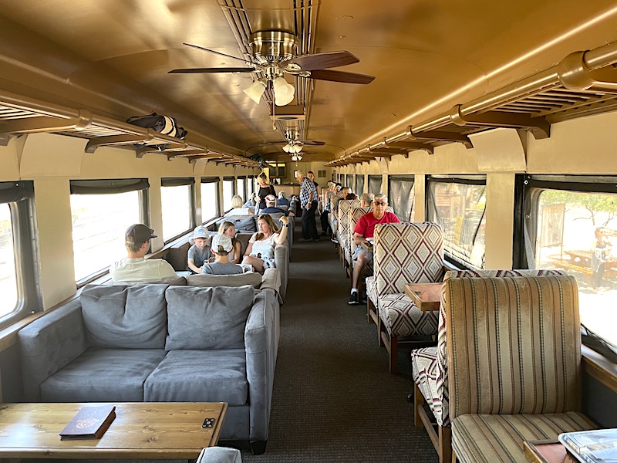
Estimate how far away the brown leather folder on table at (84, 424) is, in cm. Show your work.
Edge pixels: (61, 438), (115, 406)
Real size ≈ 31.6 cm
Apparent size = sqrt((115 - 61)^2 + (438 - 406)^2) = 63 px
Focal length ≈ 450 px
Distance from the camera = focal length * real size / apparent size = 450 * 31.6 / 63 = 225.7 cm
